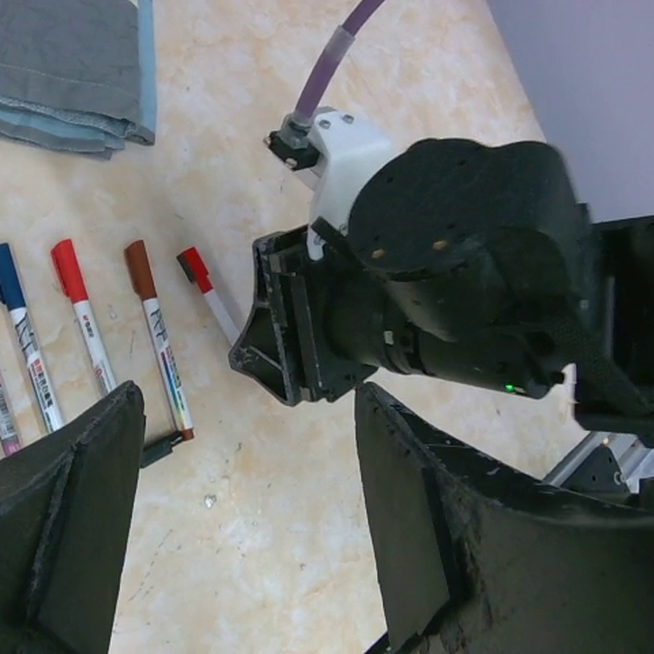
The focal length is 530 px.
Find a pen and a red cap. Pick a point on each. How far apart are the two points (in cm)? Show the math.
Pen: at (0, 262), depth ≈ 32.3 cm
Red cap: at (64, 258), depth ≈ 34.1 cm
Gap in the image plane ≈ 3.3 cm
Depth gap = 34.1 - 32.3 = 1.8 cm
Straight-line distance = sqrt(gap in the image plane^2 + depth gap^2) = sqrt(3.3^2 + 1.8^2) = 3.8 cm
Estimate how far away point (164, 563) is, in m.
0.345
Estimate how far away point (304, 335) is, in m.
0.284
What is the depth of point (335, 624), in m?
0.394
